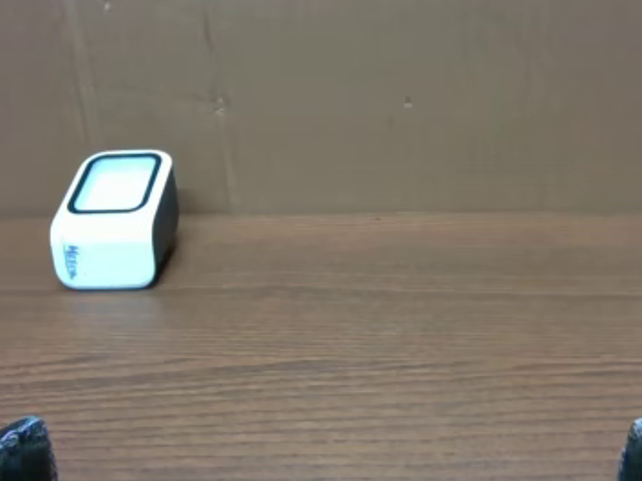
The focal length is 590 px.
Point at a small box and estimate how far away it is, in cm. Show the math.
Location: (114, 221)
Opposite edges: (55, 219), (176, 219)
Apparent size = 176 - 55 = 121 px
Physical size ≈ 10.4 cm
Distance from the camera = focal length × physical size / apparent size = 590 × 10.4 / 121 = 50.7 cm
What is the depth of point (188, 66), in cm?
60.0
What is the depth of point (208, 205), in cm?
66.4
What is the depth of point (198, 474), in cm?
32.5
